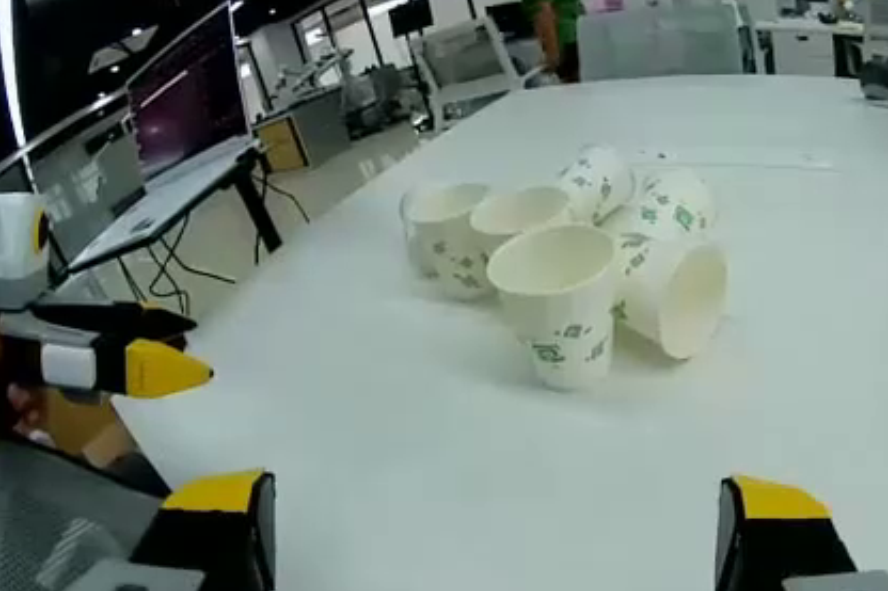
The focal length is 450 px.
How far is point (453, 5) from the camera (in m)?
5.028
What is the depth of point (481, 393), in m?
0.287
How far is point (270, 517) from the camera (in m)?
0.087
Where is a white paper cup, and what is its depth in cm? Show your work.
Position in the image: (556, 276)
Endpoints: (538, 230), (603, 374)
Size in pixels = √((603 − 538)² + (374 − 230)²) = 158 px
Real size ≈ 9.8 cm
Depth = focal length × real size ÷ size in pixels = 450 × 9.8 ÷ 158 = 27.9 cm
